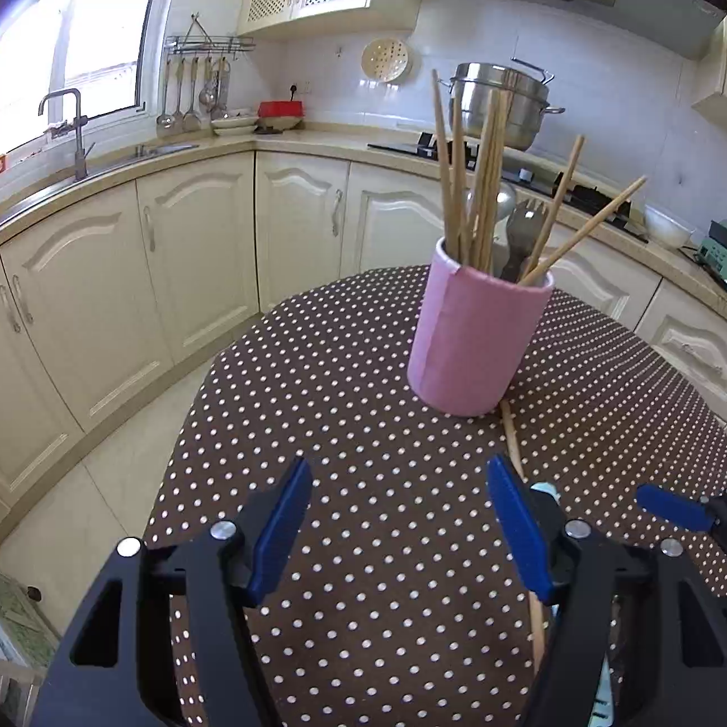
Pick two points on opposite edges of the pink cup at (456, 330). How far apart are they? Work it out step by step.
Physical span ≈ 7.3 cm
Edge pixels: (419, 319), (524, 351)
Span in pixels = sqrt((524 - 419)^2 + (351 - 319)^2) = 110 px
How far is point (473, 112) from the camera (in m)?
0.72
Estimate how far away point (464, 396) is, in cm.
23.8
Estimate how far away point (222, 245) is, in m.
1.00
